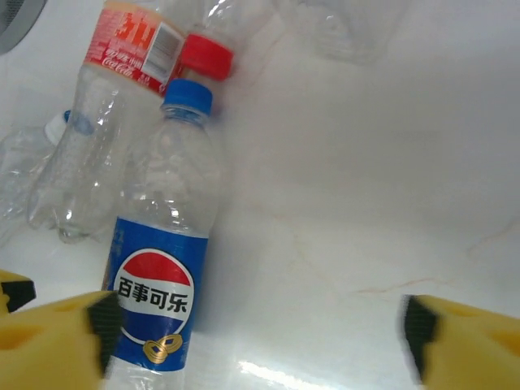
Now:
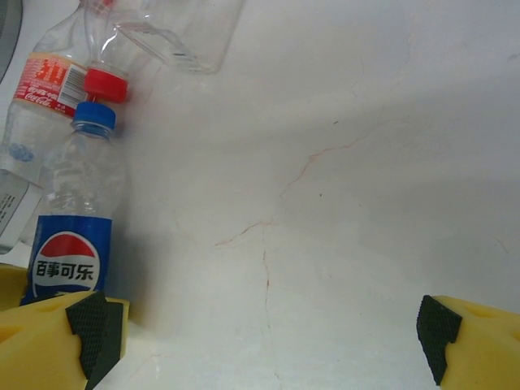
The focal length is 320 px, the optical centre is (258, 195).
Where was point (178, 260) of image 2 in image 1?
[295, 296]
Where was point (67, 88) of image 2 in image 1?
[153, 55]
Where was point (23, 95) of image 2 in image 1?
[99, 59]
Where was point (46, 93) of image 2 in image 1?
[129, 59]
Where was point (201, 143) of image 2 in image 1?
[337, 154]
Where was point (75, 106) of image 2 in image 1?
[161, 80]
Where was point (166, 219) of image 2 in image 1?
[279, 242]
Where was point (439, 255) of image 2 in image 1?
out of view
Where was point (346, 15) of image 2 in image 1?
out of view
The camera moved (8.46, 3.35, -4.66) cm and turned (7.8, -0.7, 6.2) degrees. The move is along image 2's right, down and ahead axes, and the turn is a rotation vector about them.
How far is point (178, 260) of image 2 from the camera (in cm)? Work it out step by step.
Match in image 1: (295, 296)
Lens distortion: small
With the camera's turn undone = (295, 296) rotated by (-7.8, 0.7, -6.2) degrees = (315, 341)
Disparity in x = 315 - 178 = 137 px
Pixels from centre = 315 - 258 = 57 px
Depth = (focal length * move right - pixels from centre * move ahead) / disparity = (320 * 8.46 - 57 * (-4.66)) / 137 = (2707.2 - (-265.62)) / 137 = 2972.82 / 137 = 21.7 cm
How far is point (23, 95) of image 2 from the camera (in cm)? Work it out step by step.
Match in image 1: (99, 59)
Lens distortion: small
With the camera's turn undone = (99, 59) rotated by (-7.8, 0.7, -6.2) degrees = (100, 125)
Disparity in x = 100 - 23 = 77 px
Pixels from centre = 100 - 258 = -158 px
Depth = (focal length * move right - pixels from centre * move ahead) / disparity = (320 * 8.46 - (-158) * (-4.66)) / 77 = (2707.2 - 736.28) / 77 = 1970.92 / 77 = 25.6 cm
